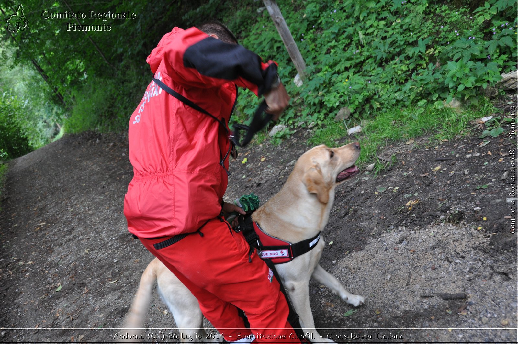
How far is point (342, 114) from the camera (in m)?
5.60
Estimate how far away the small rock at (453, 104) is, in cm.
449.6
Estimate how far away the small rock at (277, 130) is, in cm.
643.8
